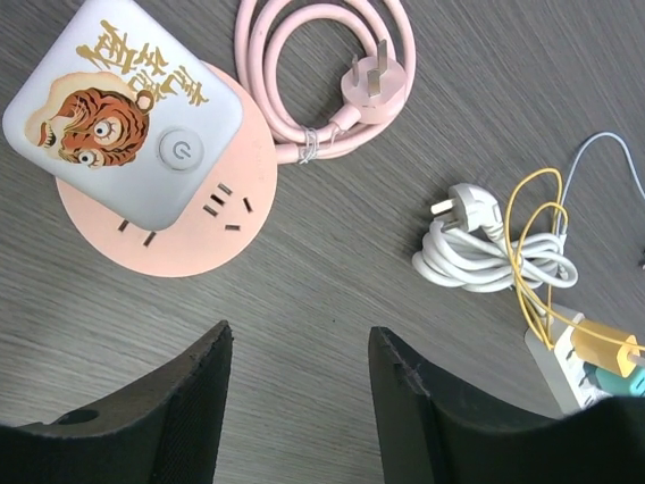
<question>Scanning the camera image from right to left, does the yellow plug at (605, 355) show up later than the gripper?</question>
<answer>no</answer>
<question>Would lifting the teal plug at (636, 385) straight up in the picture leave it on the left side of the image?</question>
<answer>no</answer>
